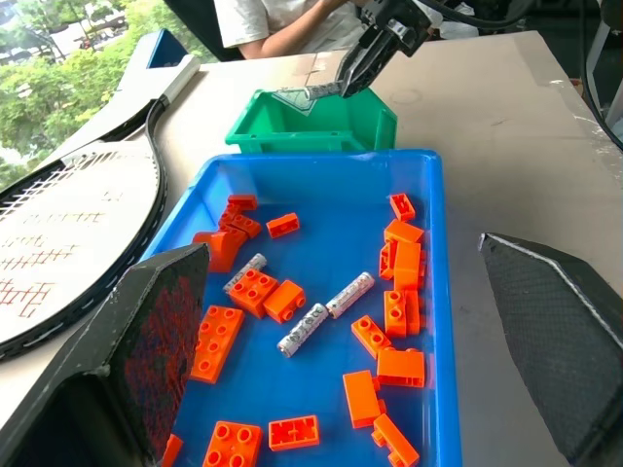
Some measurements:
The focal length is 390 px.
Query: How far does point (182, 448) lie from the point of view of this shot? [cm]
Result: Approximately 24.6 cm.
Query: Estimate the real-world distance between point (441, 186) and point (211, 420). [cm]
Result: Estimated: 24.0 cm.
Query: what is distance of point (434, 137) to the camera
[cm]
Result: Point (434, 137) sits about 45.5 cm away.
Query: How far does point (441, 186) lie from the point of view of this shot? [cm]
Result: The depth is 30.6 cm.
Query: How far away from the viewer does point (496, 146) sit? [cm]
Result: It's about 42.4 cm away.
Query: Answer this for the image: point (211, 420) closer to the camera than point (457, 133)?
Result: yes
